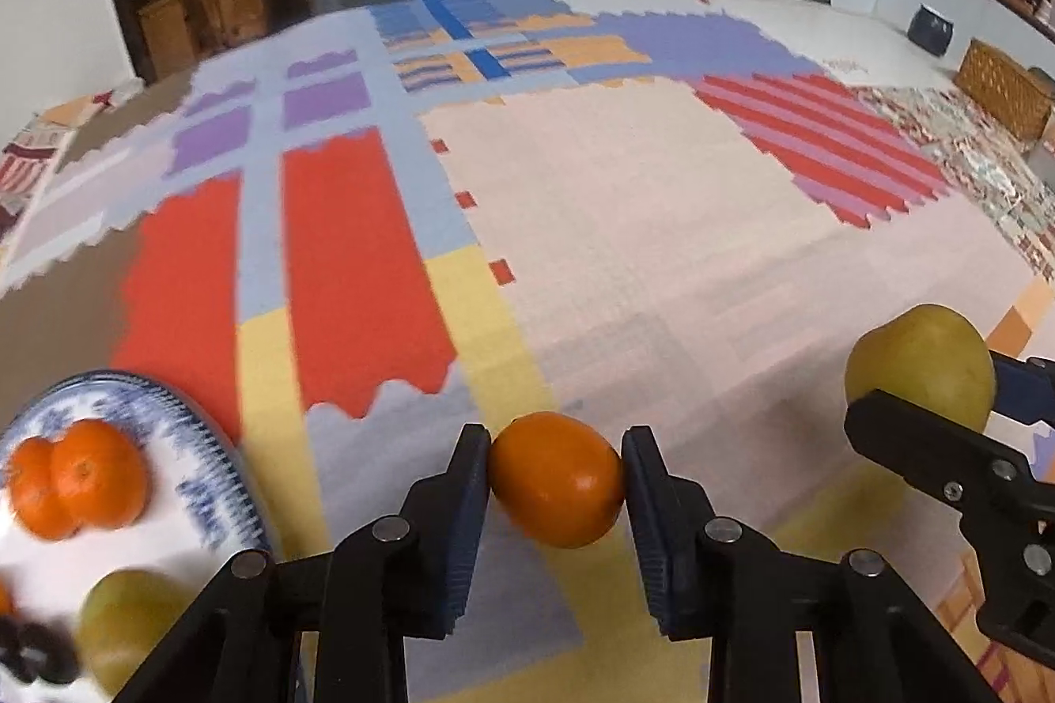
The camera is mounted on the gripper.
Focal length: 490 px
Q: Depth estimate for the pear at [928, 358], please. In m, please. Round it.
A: 0.10
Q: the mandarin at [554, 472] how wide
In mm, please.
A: 35
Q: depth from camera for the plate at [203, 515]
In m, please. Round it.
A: 0.12
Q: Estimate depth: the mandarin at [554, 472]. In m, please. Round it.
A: 0.10
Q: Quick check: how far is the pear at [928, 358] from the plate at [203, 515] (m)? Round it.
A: 0.22
